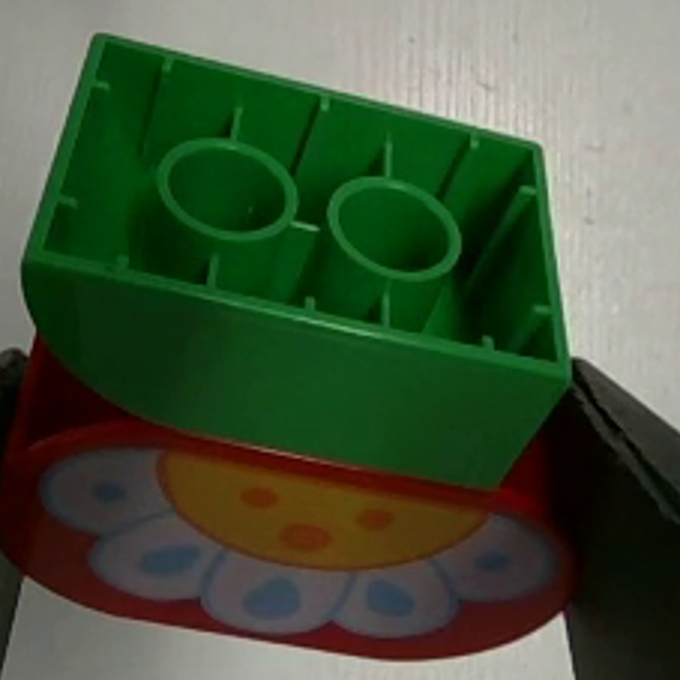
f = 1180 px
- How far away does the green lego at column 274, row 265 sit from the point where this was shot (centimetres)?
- about 10.6 centimetres
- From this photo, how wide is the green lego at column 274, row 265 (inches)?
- about 1.8 inches
